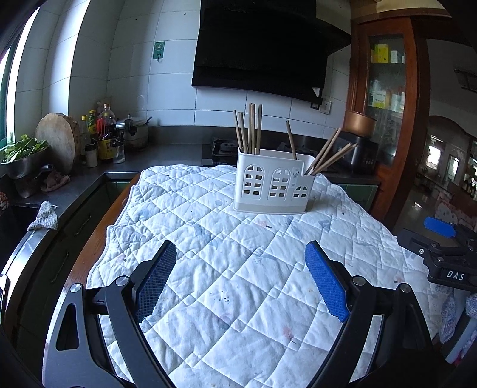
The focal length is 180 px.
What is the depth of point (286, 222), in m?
0.42
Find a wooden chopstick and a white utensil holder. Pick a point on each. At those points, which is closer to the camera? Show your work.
Wooden chopstick: at (348, 147), depth ~ 34.1 cm
White utensil holder: at (272, 184), depth ~ 41.2 cm
Depths: 34.1 < 41.2
Closer to the camera: wooden chopstick
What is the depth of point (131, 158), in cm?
79.8
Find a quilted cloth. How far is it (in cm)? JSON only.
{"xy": [241, 314], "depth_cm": 20.7}
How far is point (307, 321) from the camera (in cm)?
19.7
